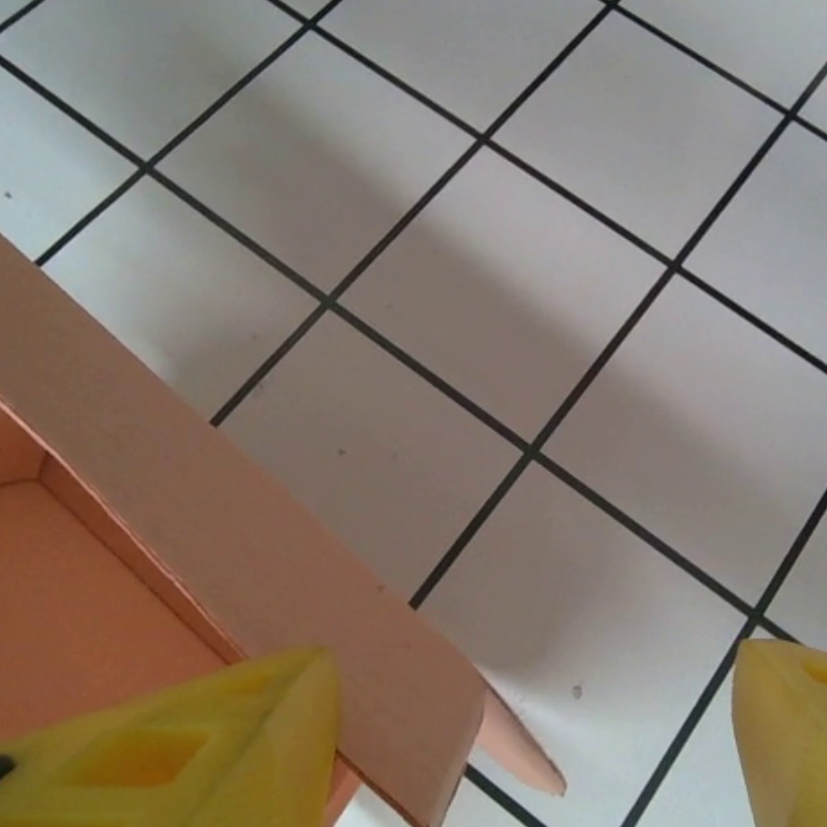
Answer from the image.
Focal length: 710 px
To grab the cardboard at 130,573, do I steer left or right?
left

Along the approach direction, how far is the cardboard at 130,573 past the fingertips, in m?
0.111

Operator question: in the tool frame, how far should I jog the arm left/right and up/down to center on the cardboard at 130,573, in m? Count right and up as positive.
[-0.126, -0.072]

